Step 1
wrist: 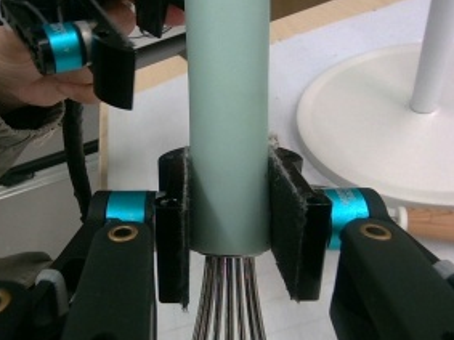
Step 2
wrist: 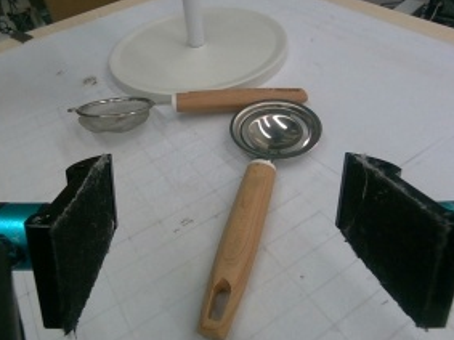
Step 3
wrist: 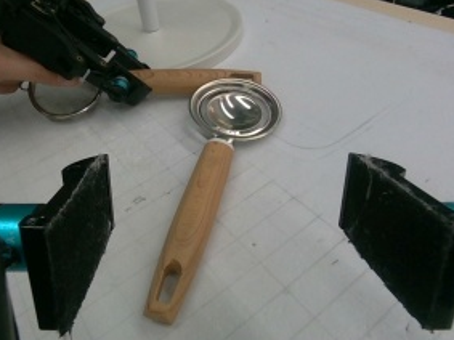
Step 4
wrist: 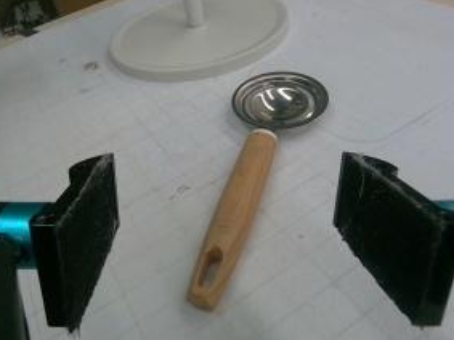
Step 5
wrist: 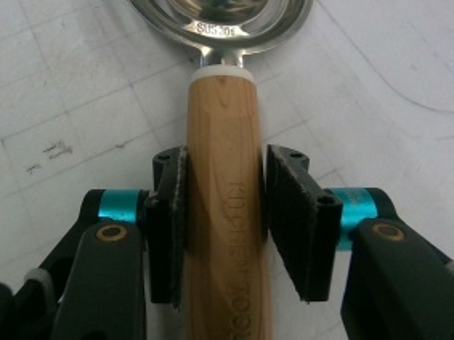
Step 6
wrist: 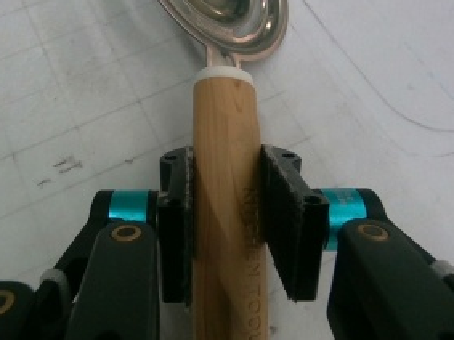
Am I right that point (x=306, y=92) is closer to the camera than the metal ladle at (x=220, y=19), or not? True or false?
false
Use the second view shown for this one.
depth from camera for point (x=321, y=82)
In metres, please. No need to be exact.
0.35 m
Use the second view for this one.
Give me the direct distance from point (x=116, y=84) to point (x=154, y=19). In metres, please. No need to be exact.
0.15 m
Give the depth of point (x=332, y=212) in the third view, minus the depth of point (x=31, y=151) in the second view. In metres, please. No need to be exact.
-0.09 m
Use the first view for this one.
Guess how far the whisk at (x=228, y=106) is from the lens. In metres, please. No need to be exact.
0.09 m
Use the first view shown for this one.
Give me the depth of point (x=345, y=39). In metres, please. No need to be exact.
0.44 m
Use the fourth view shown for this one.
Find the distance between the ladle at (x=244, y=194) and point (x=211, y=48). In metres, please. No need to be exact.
0.20 m
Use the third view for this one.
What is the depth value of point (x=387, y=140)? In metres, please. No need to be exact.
0.26 m
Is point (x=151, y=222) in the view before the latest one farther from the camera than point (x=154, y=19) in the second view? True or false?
false
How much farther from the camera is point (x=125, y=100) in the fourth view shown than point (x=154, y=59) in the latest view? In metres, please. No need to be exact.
0.20 m
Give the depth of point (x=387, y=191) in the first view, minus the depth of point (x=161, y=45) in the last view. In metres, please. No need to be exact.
0.14 m
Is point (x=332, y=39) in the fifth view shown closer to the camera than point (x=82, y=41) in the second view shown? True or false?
true
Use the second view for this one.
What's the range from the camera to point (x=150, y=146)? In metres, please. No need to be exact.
0.30 m
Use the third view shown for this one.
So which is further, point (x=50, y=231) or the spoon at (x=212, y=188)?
the spoon at (x=212, y=188)
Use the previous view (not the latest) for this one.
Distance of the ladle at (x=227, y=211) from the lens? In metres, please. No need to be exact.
0.08 m
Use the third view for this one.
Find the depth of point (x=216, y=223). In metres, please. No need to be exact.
0.21 m
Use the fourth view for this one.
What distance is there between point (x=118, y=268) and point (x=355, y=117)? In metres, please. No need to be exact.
0.20 m
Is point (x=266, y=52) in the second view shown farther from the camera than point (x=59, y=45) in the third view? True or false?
true
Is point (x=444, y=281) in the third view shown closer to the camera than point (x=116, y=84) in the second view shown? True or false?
true
